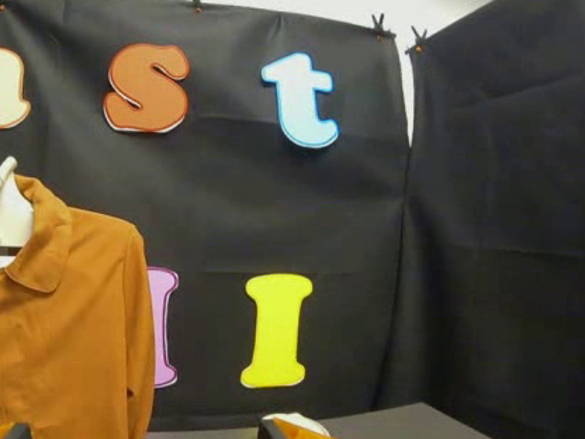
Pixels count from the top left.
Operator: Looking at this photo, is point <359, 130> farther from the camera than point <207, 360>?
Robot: yes
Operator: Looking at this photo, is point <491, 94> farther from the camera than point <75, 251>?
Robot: yes
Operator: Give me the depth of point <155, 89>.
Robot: 98.7 cm
